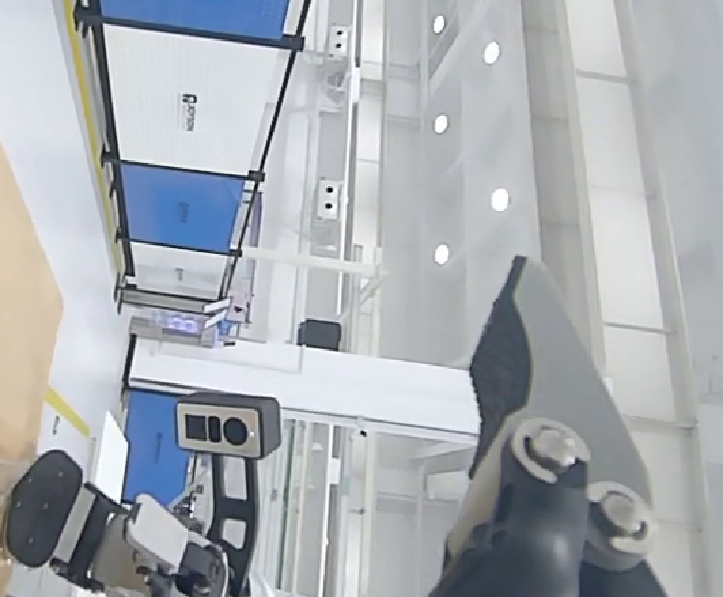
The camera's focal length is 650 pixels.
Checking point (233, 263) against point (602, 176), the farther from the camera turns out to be point (602, 176).
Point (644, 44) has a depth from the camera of 7.80 metres.
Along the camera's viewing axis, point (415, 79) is 8.87 metres out.
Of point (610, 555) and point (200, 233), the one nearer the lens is point (610, 555).
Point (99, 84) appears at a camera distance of 3.35 metres.
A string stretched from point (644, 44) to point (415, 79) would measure 2.60 metres.
